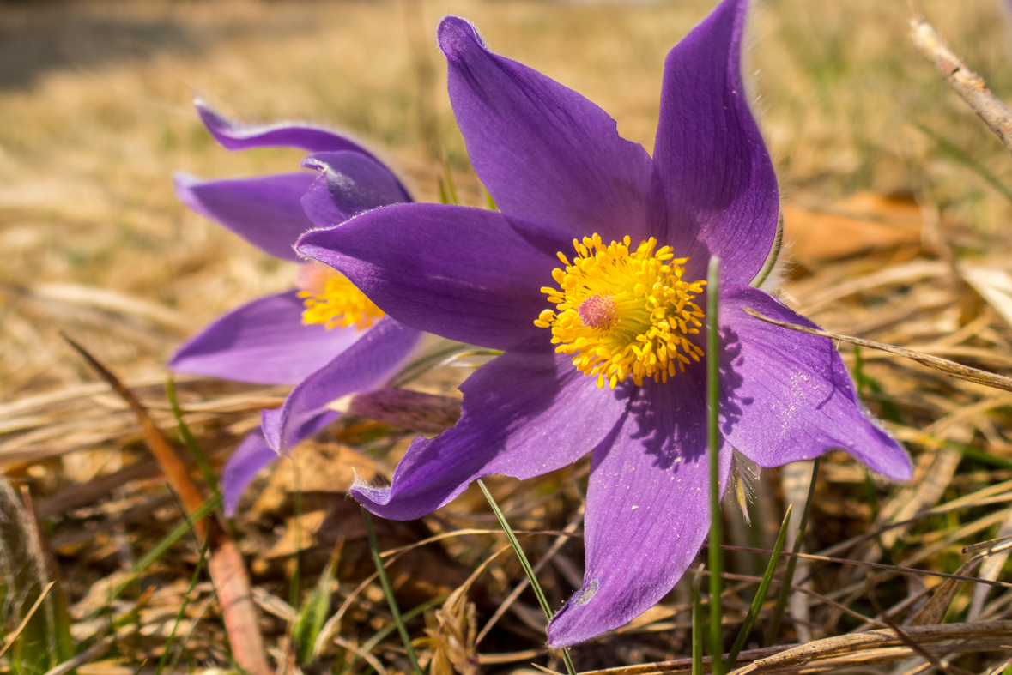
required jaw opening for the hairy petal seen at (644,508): 1.6 cm
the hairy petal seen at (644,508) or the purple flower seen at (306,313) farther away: the purple flower
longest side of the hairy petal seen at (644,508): 3.7 cm
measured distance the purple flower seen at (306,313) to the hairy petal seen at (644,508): 6.0 cm
